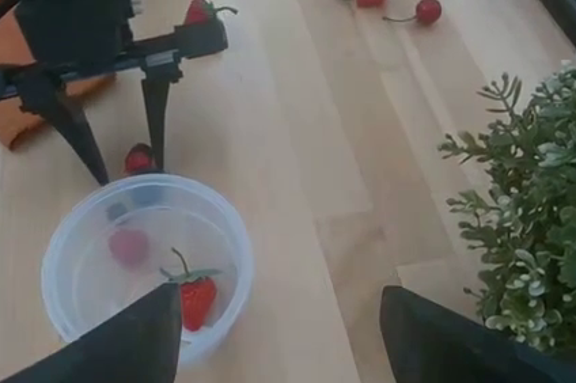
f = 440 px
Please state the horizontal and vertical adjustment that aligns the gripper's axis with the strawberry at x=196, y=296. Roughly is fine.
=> left: 4 centimeters, down: 8 centimeters
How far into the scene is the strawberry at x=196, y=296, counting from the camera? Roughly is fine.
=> 28 centimeters
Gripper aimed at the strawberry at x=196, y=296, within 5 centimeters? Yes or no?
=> no
